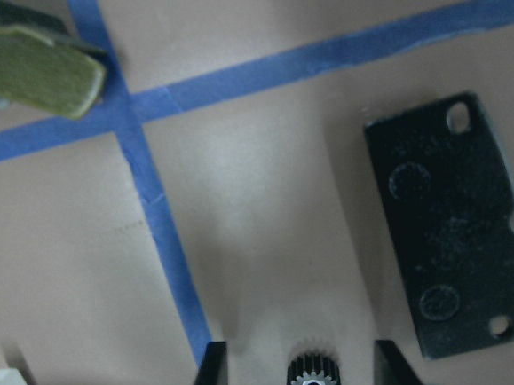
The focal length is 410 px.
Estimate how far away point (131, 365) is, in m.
0.174
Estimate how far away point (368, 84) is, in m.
0.134
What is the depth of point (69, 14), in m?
0.134
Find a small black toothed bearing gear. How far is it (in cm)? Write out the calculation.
Position in the image: (313, 376)
Endpoints: (287, 383), (340, 383)
Apparent size = 340 − 287 = 53 px
Real size ≈ 2.1 cm
Depth = focal length × real size ÷ apparent size = 410 × 2.1 ÷ 53 = 16.2 cm
